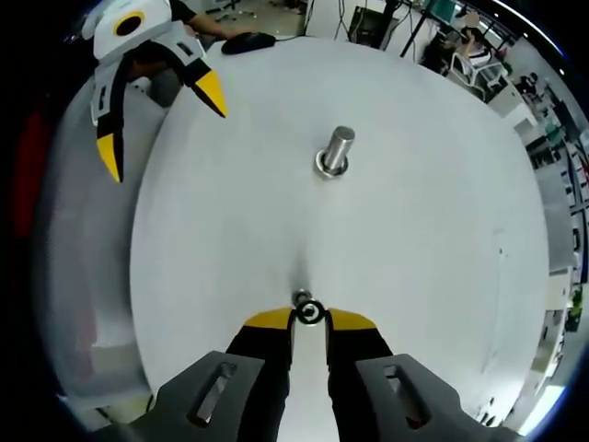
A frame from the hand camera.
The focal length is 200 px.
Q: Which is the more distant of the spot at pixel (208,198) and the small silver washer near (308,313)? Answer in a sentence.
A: Comparing the spot at pixel (208,198) with the small silver washer near (308,313), the object at greater depth is the spot at pixel (208,198).
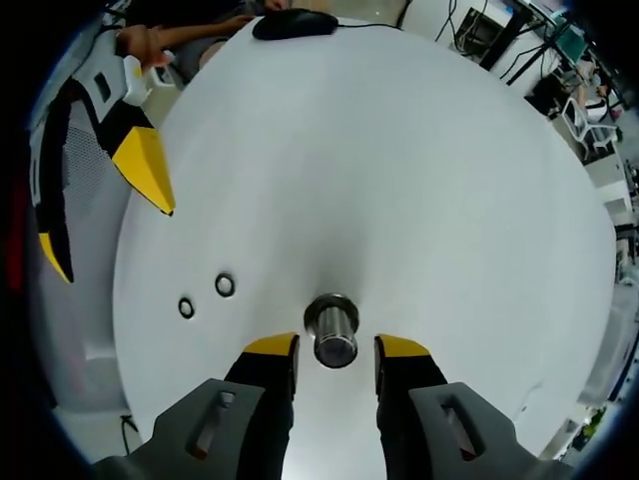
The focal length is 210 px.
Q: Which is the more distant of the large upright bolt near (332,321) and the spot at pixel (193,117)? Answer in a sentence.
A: Comparing the large upright bolt near (332,321) with the spot at pixel (193,117), the object at greater depth is the spot at pixel (193,117).
